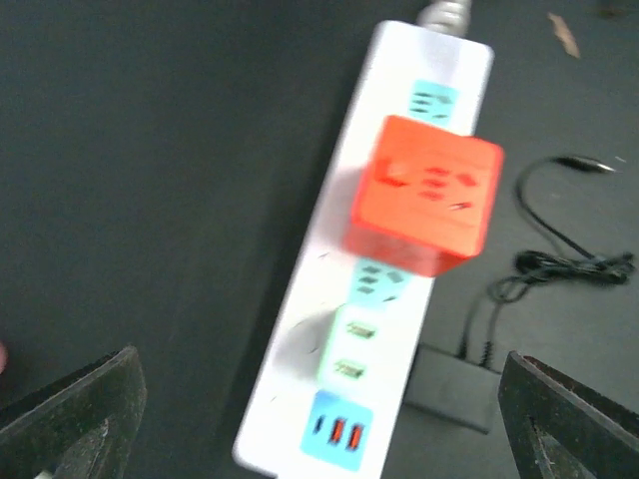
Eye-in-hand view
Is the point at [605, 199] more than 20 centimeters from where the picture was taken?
yes

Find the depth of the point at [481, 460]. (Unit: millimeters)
The camera sees the point at [481, 460] at a depth of 232 millimeters.

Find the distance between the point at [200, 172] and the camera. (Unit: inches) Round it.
The point at [200, 172] sits 11 inches from the camera.

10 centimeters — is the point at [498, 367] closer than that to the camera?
no

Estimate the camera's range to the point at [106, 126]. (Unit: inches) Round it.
Relative to the camera, the point at [106, 126] sits at a depth of 11 inches.

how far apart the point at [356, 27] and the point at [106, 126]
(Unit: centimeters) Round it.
The Euclidean distance from the point at [356, 27] to the point at [106, 126] measures 21 centimeters.

